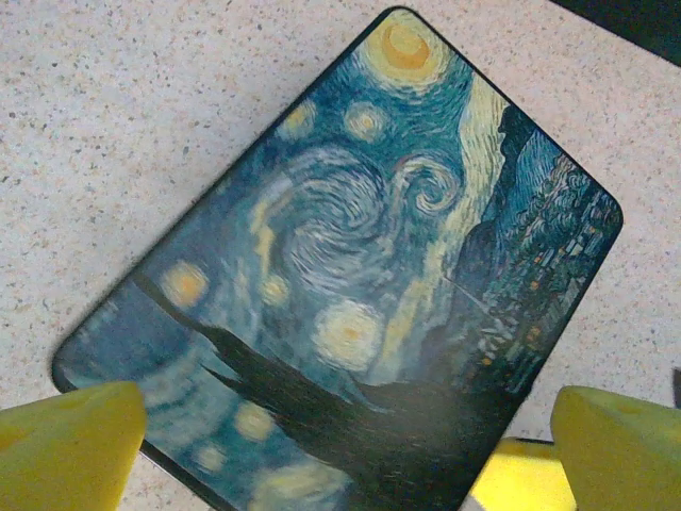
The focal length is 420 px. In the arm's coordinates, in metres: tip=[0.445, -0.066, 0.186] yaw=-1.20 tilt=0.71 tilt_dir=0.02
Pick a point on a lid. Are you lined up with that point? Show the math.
Lid: pixel (351, 267)
Spot straight below the gripper: (289, 372)
Offset right in the image ≈ 0.028 m
Offset up in the image ≈ 0.046 m
Image right, in the arm's axes = (cos(yaw), sin(yaw)) = (cos(-1.20), sin(-1.20)) = (0.362, -0.932)
Image up, in the arm's axes = (-sin(yaw), cos(yaw)) = (0.932, 0.362)
Move = offset right × image right + offset up × image up = 0.028 × (0.362, -0.932) + 0.046 × (0.932, 0.362) = (0.053, -0.009) m
Goal = tip + move = (0.445, -0.066) + (0.053, -0.009) = (0.498, -0.075) m
Length of the move = √(0.053² + (-0.009)²) = 0.054 m
Lined up (within 0.02 m)? 0.054 ≥ 0.02, so no
